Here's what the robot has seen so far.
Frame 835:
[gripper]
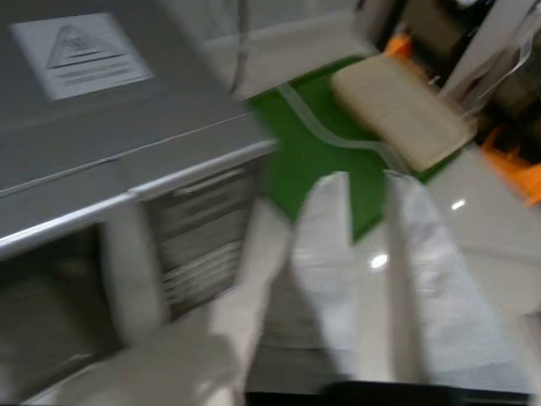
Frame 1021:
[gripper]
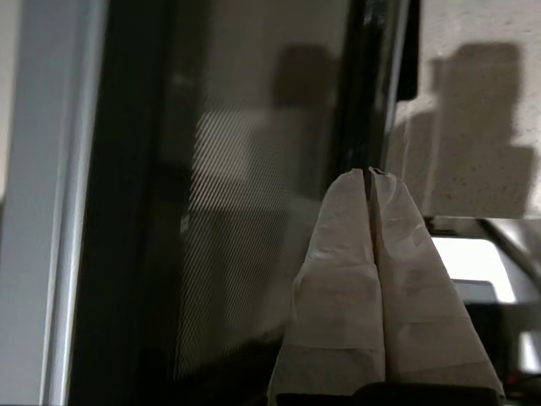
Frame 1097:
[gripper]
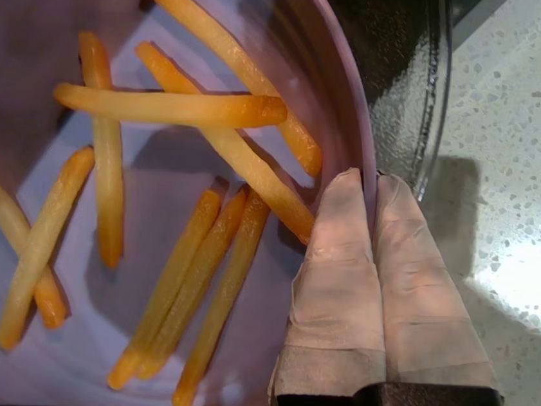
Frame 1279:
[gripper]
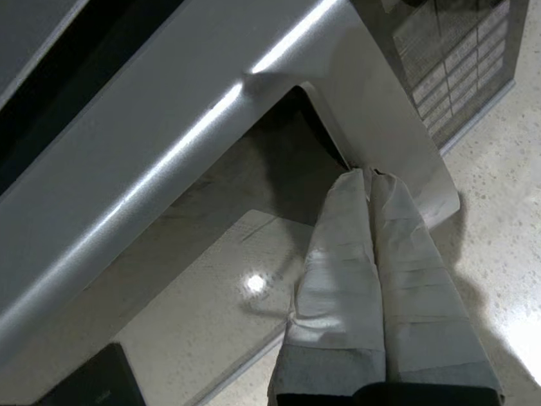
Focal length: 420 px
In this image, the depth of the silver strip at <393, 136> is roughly 128 millimetres.
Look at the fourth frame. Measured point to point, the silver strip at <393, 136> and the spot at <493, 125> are 246 millimetres apart.
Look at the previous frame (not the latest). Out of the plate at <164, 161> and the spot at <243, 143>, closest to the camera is the spot at <243, 143>.
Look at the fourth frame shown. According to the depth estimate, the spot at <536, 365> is 279 millimetres from the camera.
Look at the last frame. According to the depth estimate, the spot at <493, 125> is 323 millimetres from the camera.
